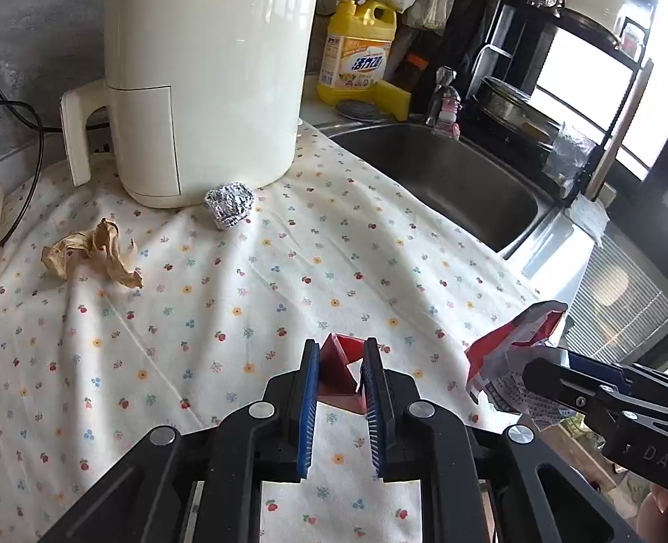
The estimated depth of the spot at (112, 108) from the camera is 22.0 cm.
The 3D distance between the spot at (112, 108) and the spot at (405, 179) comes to 55.7 cm.
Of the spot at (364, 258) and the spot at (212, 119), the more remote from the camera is the spot at (364, 258).
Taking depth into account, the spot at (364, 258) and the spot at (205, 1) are 26.1 cm apart.
